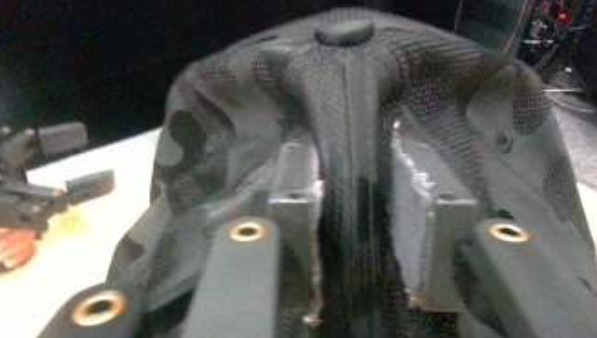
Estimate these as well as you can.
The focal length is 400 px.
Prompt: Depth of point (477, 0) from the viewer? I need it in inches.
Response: 52.8 inches

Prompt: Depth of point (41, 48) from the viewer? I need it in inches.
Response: 37.1 inches

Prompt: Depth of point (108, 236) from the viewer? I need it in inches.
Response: 16.9 inches

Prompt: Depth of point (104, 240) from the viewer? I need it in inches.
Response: 16.7 inches

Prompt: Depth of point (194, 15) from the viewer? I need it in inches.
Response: 44.0 inches

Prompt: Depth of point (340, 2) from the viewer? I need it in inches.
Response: 56.8 inches

